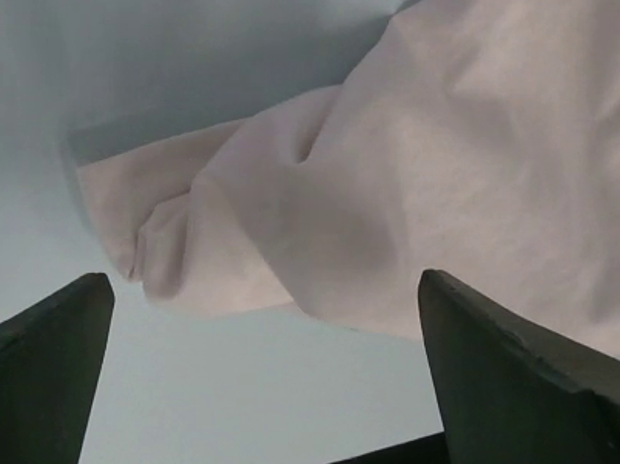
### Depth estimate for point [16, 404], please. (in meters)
0.093 meters

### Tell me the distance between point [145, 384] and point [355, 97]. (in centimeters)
12.8 centimeters

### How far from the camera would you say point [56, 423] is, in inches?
4.3 inches

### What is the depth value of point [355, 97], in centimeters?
17.5 centimeters

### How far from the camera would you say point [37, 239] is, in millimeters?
174 millimeters

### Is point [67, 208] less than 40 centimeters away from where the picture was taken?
Yes

